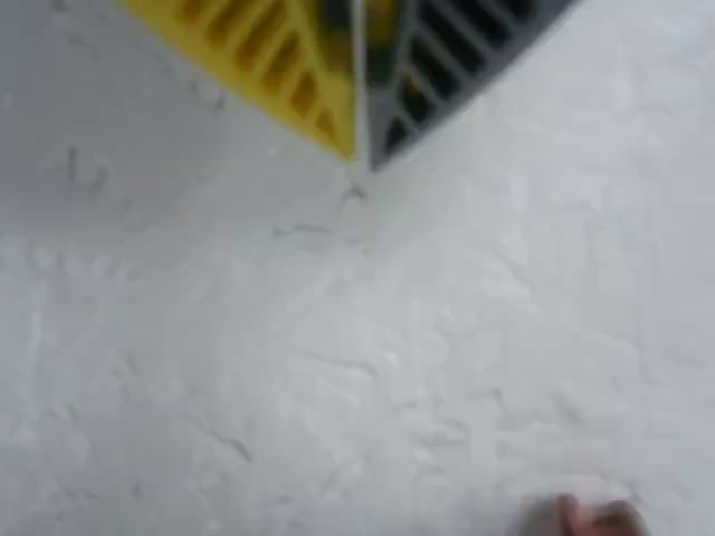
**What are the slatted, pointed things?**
The gripper's fingers

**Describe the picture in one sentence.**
A yellow and a dark grey slatted gripper finger point down from the top over a wrinkled whitish surface, with a blurry reddish-brown object partly in view at the bottom right.

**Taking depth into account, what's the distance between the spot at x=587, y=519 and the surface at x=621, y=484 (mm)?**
14

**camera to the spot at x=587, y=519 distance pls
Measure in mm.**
143

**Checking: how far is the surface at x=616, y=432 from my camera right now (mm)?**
147

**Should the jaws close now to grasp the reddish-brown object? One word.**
No

